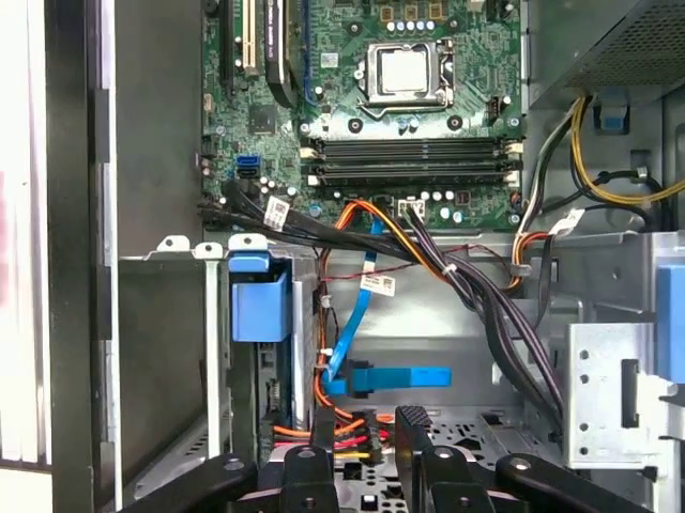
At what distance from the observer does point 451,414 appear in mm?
337

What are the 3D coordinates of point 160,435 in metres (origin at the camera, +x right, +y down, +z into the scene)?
(-0.110, 0.105, 0.256)

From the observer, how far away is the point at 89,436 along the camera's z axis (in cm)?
17.7

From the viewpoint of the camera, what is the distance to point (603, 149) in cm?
32.3

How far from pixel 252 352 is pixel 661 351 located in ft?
0.563

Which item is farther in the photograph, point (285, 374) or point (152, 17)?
point (152, 17)

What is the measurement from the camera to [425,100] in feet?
1.040

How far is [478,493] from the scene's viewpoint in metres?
0.095

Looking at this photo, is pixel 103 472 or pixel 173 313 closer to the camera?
pixel 103 472

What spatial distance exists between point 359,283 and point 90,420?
0.696ft

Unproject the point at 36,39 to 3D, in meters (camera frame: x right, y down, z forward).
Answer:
(-0.262, -0.194, 0.362)

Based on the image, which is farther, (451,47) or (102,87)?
(451,47)

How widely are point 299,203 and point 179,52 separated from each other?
134 millimetres

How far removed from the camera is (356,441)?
0.640 feet

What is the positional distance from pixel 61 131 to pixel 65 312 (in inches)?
2.99

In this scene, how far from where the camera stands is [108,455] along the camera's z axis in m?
0.183

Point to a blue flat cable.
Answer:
(396, 376)

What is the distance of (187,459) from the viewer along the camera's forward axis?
0.764ft
